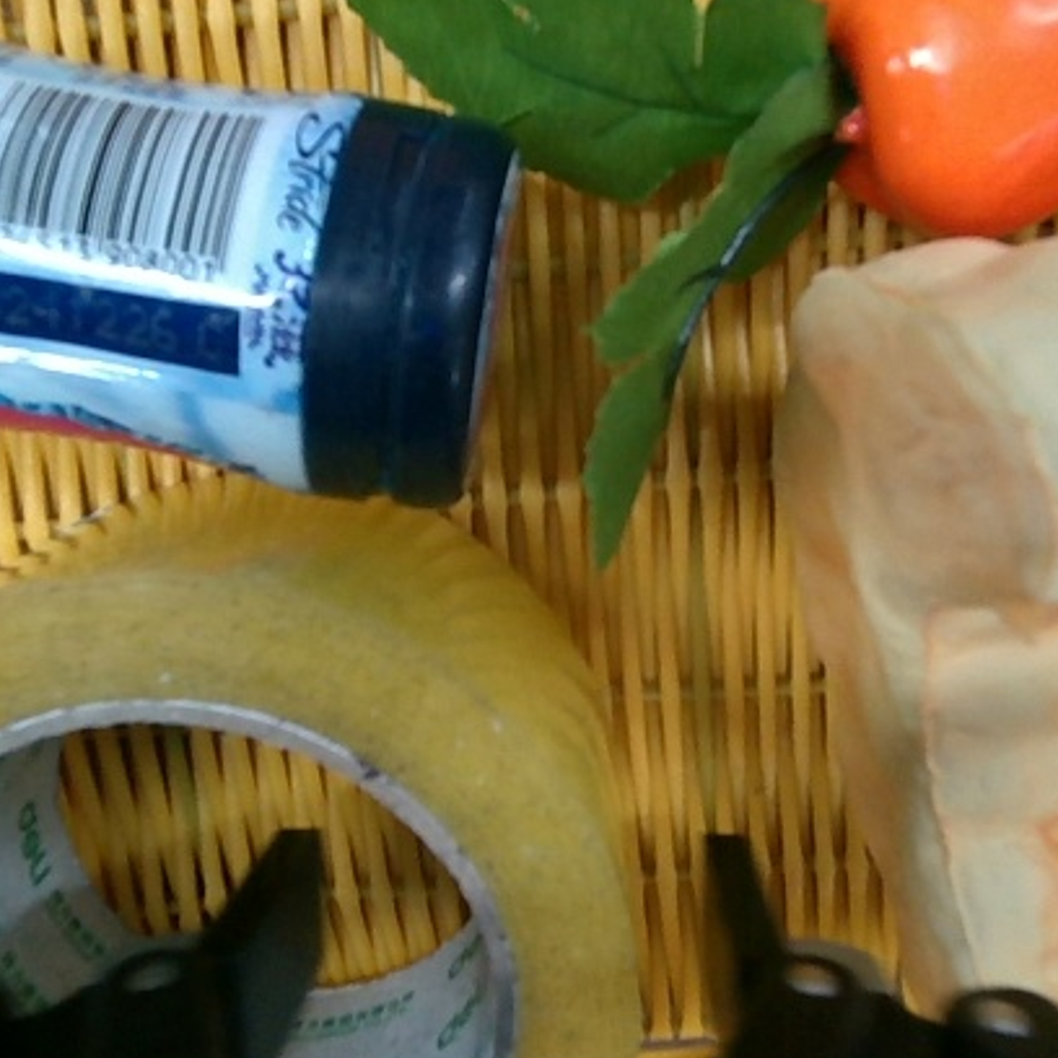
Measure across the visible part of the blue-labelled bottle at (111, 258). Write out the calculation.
Actual size ≈ 3.9 cm
Edge pixels: (83, 432), (140, 81)
Size in pixels = √((140 - 83)² + (432 - 81)²) = 356 px
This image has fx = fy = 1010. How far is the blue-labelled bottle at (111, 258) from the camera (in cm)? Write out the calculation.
Depth = focal length · actual size / size in pixels = 1010 · 3.9 / 356 = 11.1 cm
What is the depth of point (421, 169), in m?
0.11
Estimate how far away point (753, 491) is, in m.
0.15
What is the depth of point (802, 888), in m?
0.17
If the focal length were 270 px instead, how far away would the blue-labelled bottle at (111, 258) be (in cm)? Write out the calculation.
Depth = focal length · actual size / size in pixels = 270 · 3.9 / 356 = 3.0 cm
